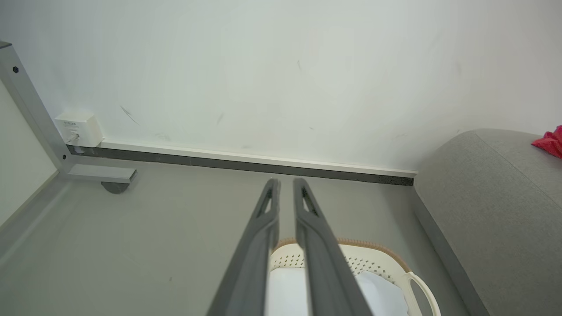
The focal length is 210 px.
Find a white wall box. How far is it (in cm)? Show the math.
Location: (78, 128)
Edge pixels: (72, 110), (87, 146)
Size in pixels = sqrt((87 - 72)^2 + (146 - 110)^2) = 39 px
Physical size ≈ 11.0 cm
Distance from the camera = focal length * physical size / size in pixels = 210 * 11.0 / 39 = 59.2 cm
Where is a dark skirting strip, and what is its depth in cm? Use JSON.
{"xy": [246, 164], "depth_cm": 74.7}
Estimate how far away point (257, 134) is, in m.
0.674
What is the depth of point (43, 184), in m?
0.495
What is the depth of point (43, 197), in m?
0.511
